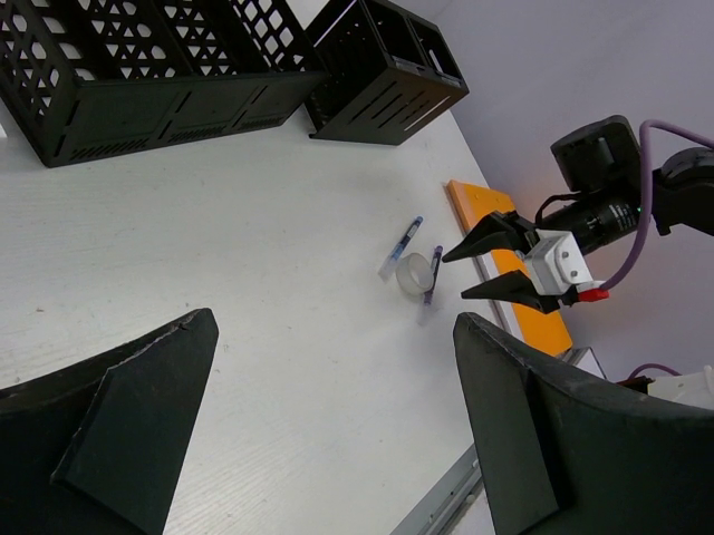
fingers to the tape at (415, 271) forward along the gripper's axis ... 27.0 cm
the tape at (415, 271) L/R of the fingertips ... Right
